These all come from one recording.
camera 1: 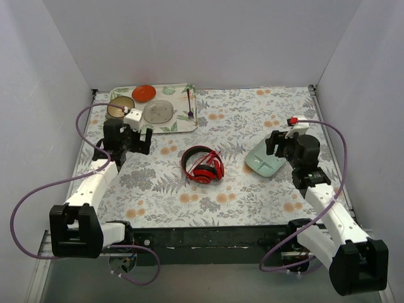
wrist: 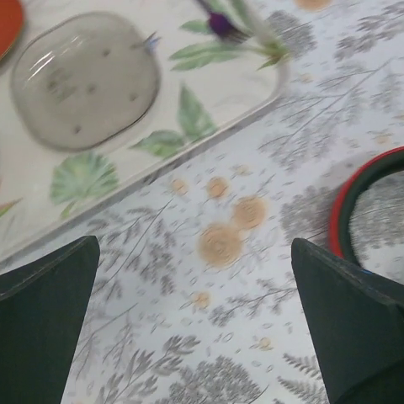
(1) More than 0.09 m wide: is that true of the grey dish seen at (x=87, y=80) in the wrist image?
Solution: Yes.
